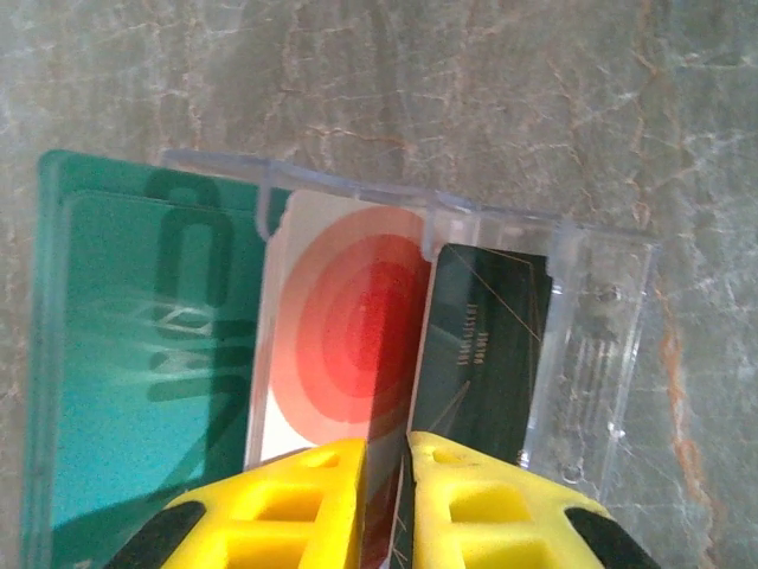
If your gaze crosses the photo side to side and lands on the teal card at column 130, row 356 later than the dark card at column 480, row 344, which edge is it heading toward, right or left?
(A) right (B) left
B
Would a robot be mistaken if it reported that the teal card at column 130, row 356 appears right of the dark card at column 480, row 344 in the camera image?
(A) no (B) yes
B
